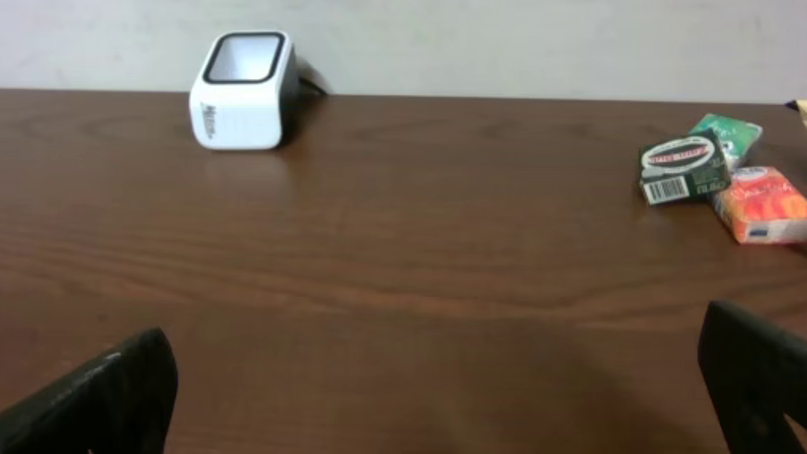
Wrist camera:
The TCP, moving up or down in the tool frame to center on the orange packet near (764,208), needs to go 10.4 centimeters down.
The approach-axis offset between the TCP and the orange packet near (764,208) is 25.5 centimeters.
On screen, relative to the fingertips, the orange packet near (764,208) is higher.
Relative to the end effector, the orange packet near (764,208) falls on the right.
